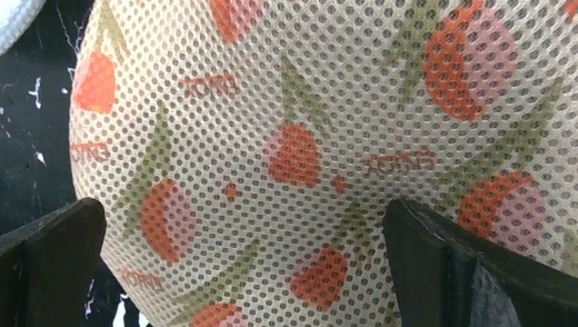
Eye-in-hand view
(1) How far off is point (357, 182) from whoever took this picture? Round it.
Solution: 0.14 metres.
(2) I need to know: is point (33, 196) nearer the camera than point (426, 269) is? Yes or no?
Solution: No.
(3) For this image, determine the depth of point (414, 140). Round it.
Solution: 0.12 metres.
(4) I'd like to know the distance between point (336, 81) and point (132, 70). Round it.
Solution: 0.08 metres.
